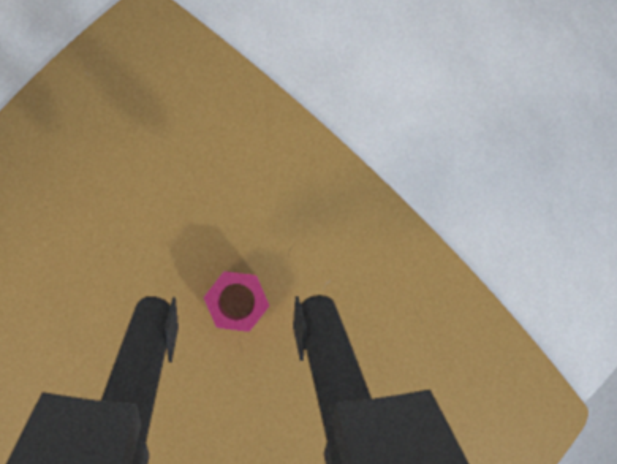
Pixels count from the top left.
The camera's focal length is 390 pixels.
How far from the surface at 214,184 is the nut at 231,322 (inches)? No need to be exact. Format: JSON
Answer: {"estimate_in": 3}
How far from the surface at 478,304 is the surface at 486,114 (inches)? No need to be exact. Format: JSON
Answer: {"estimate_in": 4}
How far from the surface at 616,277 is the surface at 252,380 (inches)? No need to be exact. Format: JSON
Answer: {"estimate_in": 10}
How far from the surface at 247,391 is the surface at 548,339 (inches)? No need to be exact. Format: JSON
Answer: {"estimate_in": 7}
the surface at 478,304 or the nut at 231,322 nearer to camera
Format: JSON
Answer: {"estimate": "nut at 231,322"}
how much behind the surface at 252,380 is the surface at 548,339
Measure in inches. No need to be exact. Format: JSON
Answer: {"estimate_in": 1}
